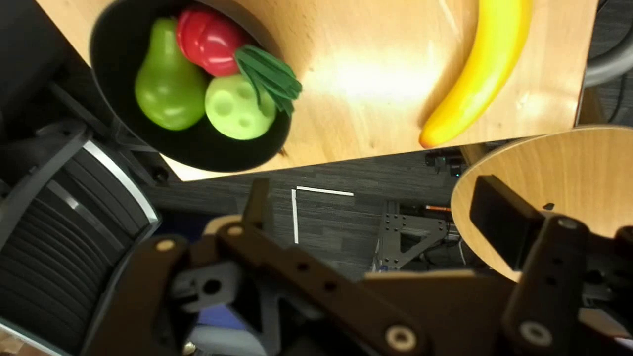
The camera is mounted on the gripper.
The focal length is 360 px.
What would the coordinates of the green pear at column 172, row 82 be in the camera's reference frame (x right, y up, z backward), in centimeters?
(-12.5, 8.4, -31.1)
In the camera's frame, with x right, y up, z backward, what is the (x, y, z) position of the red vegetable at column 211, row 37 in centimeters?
(-8.0, 10.8, -27.6)
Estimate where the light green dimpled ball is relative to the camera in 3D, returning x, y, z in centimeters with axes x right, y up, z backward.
(-6.5, 4.9, -31.3)
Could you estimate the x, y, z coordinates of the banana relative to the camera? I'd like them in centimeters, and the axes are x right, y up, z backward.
(12.6, 6.8, -30.3)
